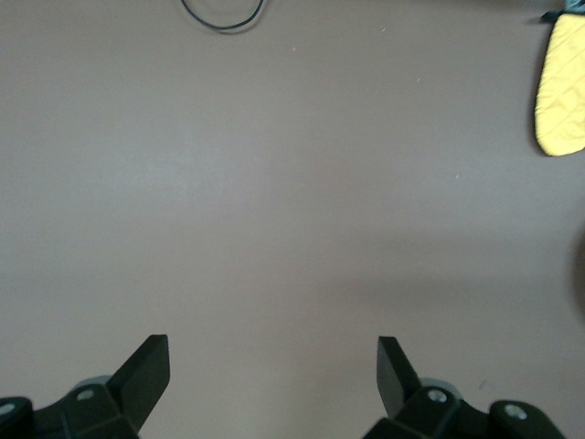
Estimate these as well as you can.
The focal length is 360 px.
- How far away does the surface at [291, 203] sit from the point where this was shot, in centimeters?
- 61.3 centimeters
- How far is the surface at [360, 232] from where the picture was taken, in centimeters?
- 61.6 centimeters
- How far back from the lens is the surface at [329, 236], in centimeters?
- 61.6 centimeters
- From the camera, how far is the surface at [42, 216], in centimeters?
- 62.0 centimeters
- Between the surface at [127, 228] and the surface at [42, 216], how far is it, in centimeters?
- 15.3 centimeters
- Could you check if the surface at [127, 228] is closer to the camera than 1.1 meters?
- yes
